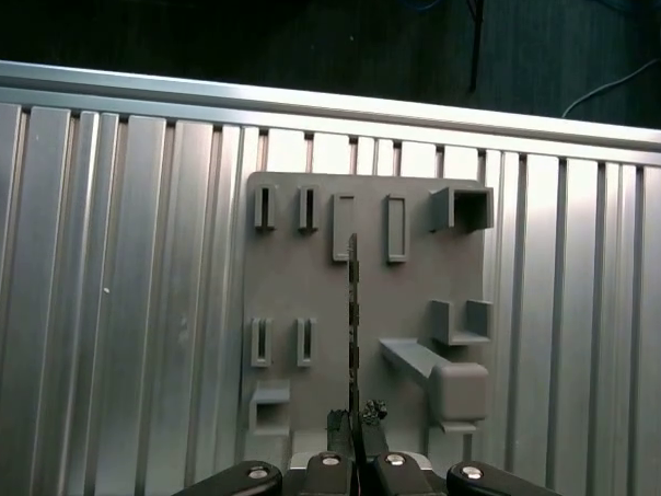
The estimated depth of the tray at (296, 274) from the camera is 36.6 centimeters.
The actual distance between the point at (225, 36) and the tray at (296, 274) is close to 102.4 centimeters.
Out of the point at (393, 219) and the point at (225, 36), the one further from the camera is the point at (225, 36).
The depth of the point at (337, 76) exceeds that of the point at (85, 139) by 83.5 centimeters.
